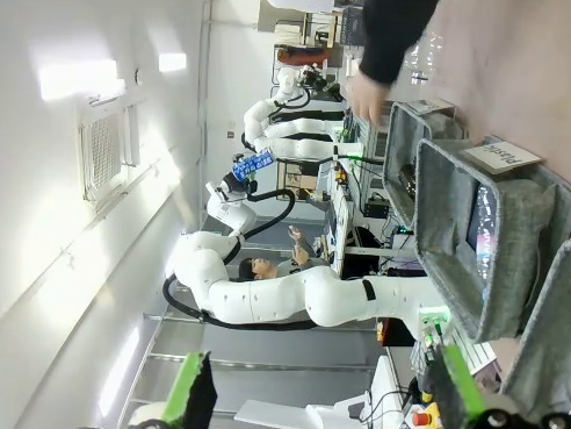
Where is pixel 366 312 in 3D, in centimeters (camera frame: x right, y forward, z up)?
(20.6, 104.1, -25.1)

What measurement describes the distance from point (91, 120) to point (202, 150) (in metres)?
3.089

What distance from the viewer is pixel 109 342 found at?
3101 mm

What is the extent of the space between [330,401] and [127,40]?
3701 mm

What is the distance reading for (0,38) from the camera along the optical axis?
1684 millimetres

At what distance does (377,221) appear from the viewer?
2717 mm

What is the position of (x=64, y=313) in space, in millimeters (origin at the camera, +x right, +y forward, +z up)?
(-1474, 2451, -629)

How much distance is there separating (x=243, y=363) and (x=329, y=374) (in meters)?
0.861

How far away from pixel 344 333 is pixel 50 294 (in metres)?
3.255

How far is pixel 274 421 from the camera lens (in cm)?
135.5

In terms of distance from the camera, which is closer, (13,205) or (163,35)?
(13,205)

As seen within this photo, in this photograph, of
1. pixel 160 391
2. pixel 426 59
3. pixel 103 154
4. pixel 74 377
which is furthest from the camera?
pixel 160 391

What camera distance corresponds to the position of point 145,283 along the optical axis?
156.78 inches

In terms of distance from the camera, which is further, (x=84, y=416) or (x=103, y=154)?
(x=103, y=154)

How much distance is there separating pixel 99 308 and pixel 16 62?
1.916 meters

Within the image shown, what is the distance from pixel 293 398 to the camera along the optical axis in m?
3.569

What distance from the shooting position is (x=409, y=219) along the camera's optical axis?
859 millimetres

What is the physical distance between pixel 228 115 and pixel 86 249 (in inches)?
133.03

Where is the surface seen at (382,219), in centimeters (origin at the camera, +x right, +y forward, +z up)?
(61.9, 262.5, -2.7)

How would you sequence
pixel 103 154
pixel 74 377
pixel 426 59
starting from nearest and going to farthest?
pixel 426 59 → pixel 74 377 → pixel 103 154

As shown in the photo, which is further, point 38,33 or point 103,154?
point 103,154

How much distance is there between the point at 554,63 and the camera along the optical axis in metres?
0.445

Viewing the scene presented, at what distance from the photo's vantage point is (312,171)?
11.102ft
